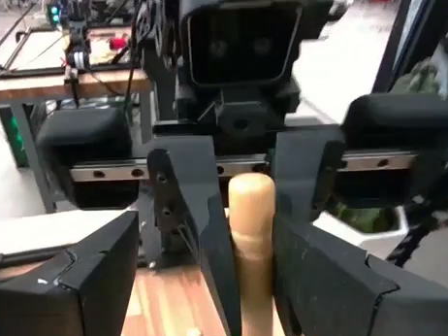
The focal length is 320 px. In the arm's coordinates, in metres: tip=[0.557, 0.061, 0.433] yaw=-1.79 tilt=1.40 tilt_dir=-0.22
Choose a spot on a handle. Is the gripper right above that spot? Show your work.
Handle: pixel (251, 242)
Going straight down, the gripper lands at: (208, 255)
Gap right in the image ≈ 0.015 m
Gap up in the image ≈ 0.001 m
Image right, in the arm's axes = (cos(yaw), sin(yaw)) = (cos(-1.79), sin(-1.79)) = (-0.217, -0.976)
Image up, in the arm's axes = (-sin(yaw), cos(yaw)) = (0.976, -0.217)
Move = gap right × image right + gap up × image up = 0.015 × (-0.217, -0.976) + 0.001 × (0.976, -0.217) = (-0.002, -0.015) m
New position = tip + move = (0.557, 0.061) + (-0.002, -0.015) = (0.555, 0.046) m
Distance to move = √((-0.002)² + (-0.015)²) = 0.015 m
Lined up (within 0.02 m)? 0.015 < 0.02, so yes
